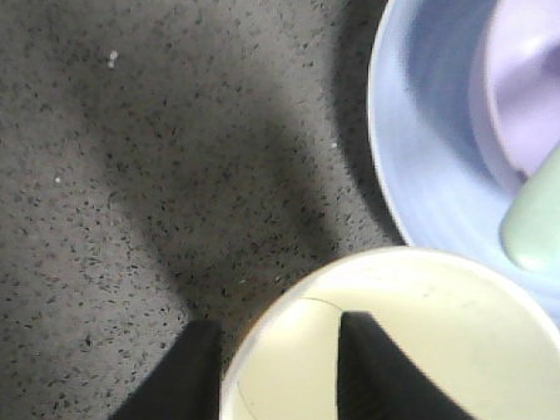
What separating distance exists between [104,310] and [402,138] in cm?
14.3

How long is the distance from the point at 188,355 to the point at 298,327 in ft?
0.442

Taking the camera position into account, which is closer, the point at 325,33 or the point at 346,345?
the point at 346,345

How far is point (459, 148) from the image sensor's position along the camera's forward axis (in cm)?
27.2

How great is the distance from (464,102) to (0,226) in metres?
0.203

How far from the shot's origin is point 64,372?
0.248 m

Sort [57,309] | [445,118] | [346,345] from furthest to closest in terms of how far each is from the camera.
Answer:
1. [445,118]
2. [57,309]
3. [346,345]

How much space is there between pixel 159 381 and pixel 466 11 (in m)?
0.236

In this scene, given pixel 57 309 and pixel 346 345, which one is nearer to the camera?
pixel 346 345

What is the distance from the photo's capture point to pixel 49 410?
246 mm

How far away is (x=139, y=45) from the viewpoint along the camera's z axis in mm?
267

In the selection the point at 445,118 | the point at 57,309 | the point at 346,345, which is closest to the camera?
the point at 346,345

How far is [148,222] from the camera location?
259mm

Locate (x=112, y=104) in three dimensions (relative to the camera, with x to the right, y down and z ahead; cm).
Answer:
(-7.1, -4.5, 26.2)

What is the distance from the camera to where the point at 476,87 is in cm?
23.4

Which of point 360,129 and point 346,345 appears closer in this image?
point 346,345

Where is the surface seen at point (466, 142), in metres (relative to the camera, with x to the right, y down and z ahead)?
(0.082, -0.030, 0.272)

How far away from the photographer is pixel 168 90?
26.6 centimetres

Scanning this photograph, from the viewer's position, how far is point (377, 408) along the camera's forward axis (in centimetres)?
8.9

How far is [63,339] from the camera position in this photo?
0.818ft

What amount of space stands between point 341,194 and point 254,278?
53 mm

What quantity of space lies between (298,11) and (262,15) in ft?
0.054

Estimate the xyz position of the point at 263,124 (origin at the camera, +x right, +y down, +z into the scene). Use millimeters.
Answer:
(-7, -37, 269)
